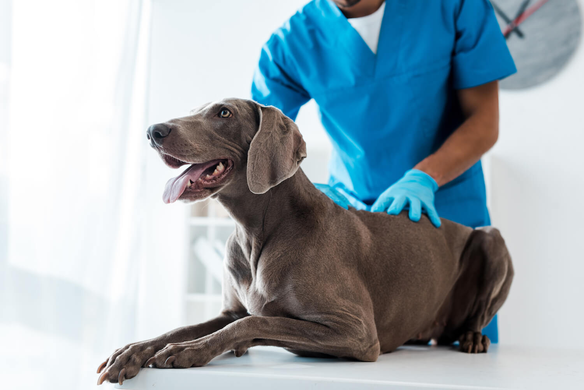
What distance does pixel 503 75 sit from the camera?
1.63m

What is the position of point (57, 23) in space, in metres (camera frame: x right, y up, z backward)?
(-0.97, 0.71, -2.04)

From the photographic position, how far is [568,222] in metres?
3.35

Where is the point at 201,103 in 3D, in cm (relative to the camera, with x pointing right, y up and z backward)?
(-76, 77, -414)

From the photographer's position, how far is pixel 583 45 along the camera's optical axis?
3350mm

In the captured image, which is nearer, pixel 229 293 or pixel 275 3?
pixel 229 293

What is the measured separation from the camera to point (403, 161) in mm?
1739

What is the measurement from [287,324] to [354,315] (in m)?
0.15

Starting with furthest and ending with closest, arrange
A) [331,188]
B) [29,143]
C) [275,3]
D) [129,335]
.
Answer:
[275,3], [129,335], [29,143], [331,188]

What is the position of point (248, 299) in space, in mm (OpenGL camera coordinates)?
(-96, -233, -1100)

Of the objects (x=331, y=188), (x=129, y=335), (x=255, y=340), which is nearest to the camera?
(x=255, y=340)

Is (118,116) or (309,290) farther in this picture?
(118,116)

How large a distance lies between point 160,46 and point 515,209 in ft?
10.2

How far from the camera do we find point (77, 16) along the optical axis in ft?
7.29

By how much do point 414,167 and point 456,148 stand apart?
0.15m

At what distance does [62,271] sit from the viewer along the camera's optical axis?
7.14 ft

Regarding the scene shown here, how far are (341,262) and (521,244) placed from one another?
2739 millimetres

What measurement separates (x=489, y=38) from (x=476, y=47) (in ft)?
0.20

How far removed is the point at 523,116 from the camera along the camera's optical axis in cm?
347

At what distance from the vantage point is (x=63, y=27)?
210 centimetres

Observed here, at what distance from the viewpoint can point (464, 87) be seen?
1651 millimetres

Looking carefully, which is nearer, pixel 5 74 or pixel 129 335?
pixel 5 74

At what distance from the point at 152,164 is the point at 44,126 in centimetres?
228
